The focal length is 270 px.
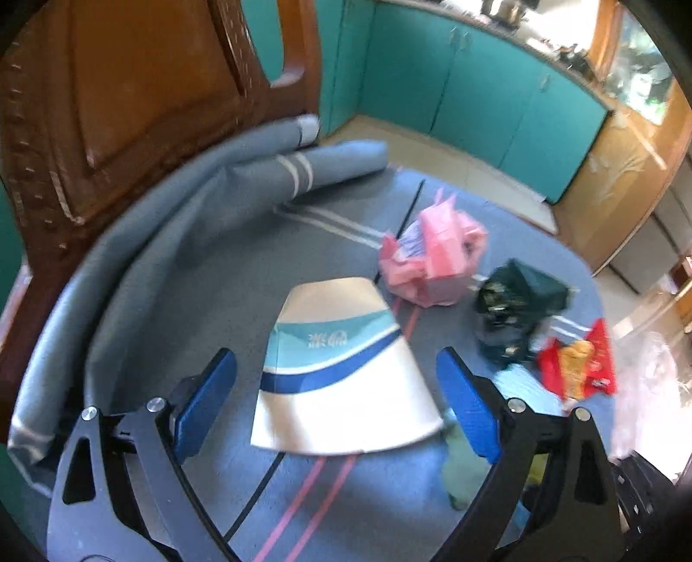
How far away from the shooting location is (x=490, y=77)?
0.814 m

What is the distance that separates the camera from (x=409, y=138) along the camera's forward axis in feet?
4.157

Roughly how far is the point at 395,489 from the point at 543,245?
10.47 inches

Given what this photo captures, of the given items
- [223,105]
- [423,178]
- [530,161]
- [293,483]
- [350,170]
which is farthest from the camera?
[530,161]

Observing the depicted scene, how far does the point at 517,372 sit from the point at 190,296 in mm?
216

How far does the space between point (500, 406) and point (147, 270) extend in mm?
155

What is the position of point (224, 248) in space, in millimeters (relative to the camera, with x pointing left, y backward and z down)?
(81, -183, -22)

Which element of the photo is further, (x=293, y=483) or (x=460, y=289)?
(x=460, y=289)

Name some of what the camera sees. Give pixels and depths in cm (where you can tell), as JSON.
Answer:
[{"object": "flattened paper cup", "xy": [342, 368], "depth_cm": 11.6}, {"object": "red snack wrapper", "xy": [578, 368]}, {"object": "dark crumpled bag", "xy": [515, 309], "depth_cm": 12.6}, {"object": "crumpled pink plastic bag", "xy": [433, 260], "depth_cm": 14.0}, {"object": "green leaf", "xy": [465, 469], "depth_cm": 10.8}, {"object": "blue cloth", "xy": [182, 277], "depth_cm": 16.5}]

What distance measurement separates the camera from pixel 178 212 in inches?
4.74

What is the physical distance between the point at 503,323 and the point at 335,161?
17.5 cm

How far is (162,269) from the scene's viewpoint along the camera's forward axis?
0.117 m

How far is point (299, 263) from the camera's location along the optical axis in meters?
0.188

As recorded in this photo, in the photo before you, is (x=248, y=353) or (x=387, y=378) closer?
(x=387, y=378)

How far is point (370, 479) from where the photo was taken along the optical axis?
0.110 m

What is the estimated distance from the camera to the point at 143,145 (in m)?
0.100

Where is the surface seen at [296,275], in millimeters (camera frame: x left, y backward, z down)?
(26, -182, -2)

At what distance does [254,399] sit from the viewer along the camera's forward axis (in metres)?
0.131
